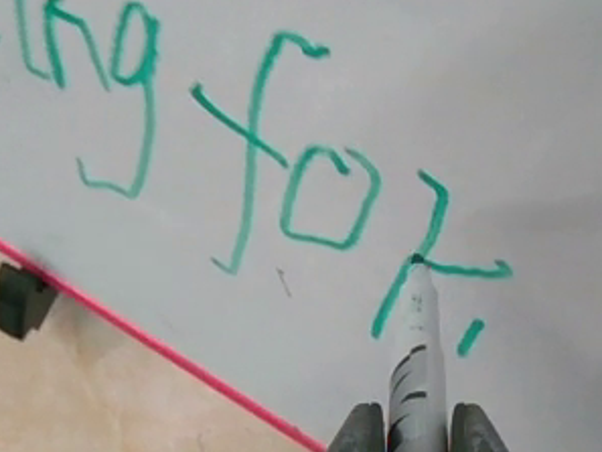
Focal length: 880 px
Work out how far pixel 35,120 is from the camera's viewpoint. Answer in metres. ~0.287 metres
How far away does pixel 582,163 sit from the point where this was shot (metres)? ~0.178 metres
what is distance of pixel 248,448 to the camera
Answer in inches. ~13.2 inches
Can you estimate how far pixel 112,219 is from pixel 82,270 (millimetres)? ~36 millimetres
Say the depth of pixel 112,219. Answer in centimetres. ~29.4 centimetres
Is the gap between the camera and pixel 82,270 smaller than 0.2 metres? no
